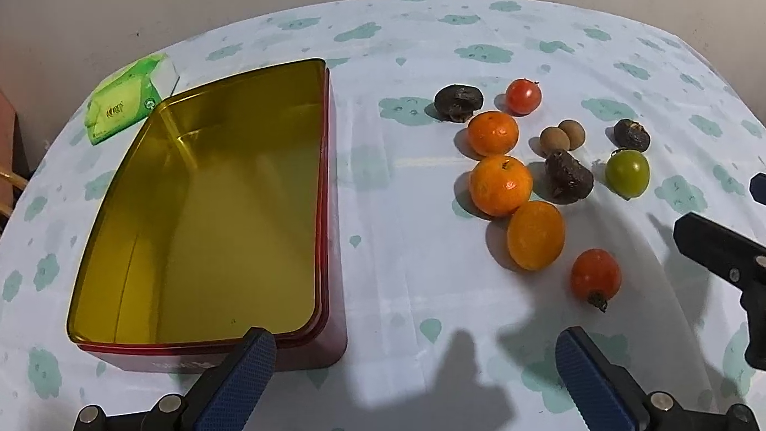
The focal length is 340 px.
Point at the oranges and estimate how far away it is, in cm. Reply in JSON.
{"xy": [500, 185], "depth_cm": 19.8}
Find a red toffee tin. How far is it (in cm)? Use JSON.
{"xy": [210, 211], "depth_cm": 22.2}
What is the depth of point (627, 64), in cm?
38.0
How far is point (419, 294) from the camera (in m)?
0.19
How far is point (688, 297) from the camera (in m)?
0.18
